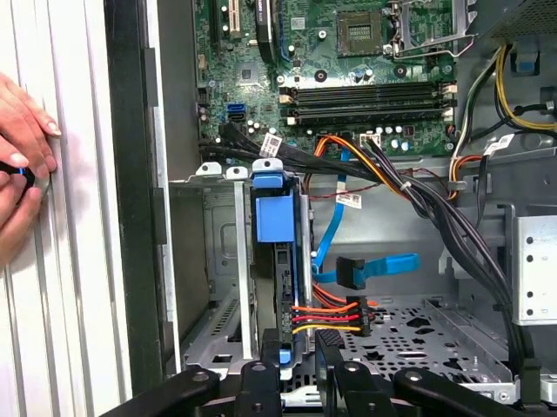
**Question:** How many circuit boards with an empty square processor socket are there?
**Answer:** There is one.

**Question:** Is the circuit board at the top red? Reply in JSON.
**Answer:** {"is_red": false, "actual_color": "green"}

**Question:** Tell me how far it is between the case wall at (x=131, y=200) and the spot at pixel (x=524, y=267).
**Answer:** The distance is about 21.7 centimeters.

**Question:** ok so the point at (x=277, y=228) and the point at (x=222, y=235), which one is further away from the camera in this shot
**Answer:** It would be the point at (x=222, y=235).

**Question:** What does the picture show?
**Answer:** It shows the inside of an open computer case with a motherboard, bundled cables and blue plastic parts, with someone's fingers at the left and a black gripper at the bottom.

